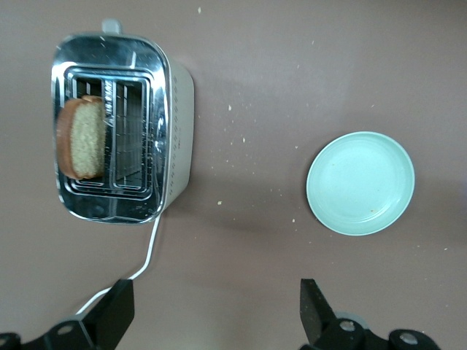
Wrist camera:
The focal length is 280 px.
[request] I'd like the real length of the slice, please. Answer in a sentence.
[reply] It's 9.8 cm long.
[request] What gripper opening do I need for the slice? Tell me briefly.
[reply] Looks like 5.8 cm.
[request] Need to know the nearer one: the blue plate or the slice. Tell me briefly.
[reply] The slice, it seems.
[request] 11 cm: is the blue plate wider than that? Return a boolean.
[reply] True
